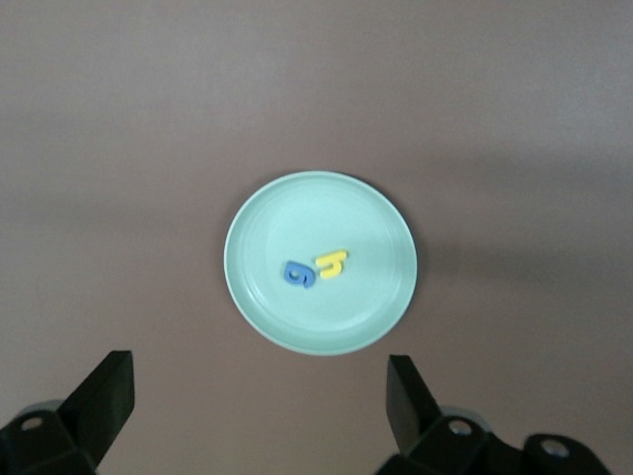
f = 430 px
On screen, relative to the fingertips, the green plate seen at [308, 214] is higher.
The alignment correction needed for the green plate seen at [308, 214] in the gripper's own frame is 3 cm to the right and 4 cm up.
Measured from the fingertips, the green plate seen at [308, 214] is 30 cm away.
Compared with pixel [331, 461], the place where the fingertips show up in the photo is higher.
